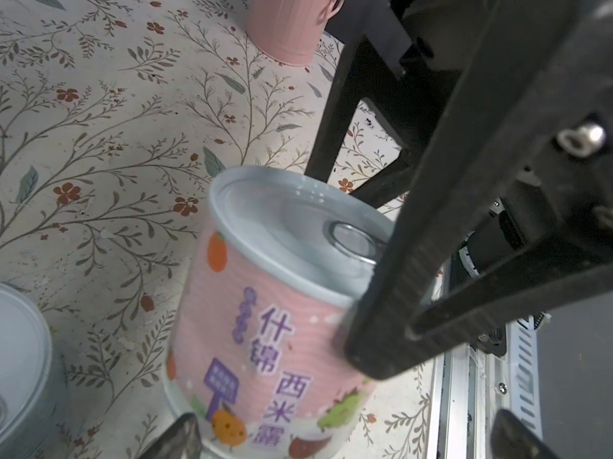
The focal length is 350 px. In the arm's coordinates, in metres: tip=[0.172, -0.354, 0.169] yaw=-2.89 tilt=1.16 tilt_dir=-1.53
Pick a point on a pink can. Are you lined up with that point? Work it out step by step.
Pink can: at (290, 244)
Where the gripper would land if lowered straight down: (330, 436)
Error right in the picture ≈ -0.024 m
Error up in the picture ≈ 0.037 m
Picture right, in the arm's axes = (cos(yaw), sin(yaw)) = (cos(-2.89), sin(-2.89)) = (-0.969, -0.249)
Picture up, in the arm's axes = (-sin(yaw), cos(yaw)) = (0.249, -0.969)
Move = error right · picture right + error up · picture up = -0.024 · (-0.969, -0.249) + 0.037 · (0.249, -0.969) = (0.032, -0.030) m
Target = tip + move = (0.172, -0.354) + (0.032, -0.030) = (0.204, -0.384) m
Distance to move = √(0.032² + (-0.030)²) = 0.044 m
Lined up (within 0.02 m)? 0.044 ≥ 0.02, so no
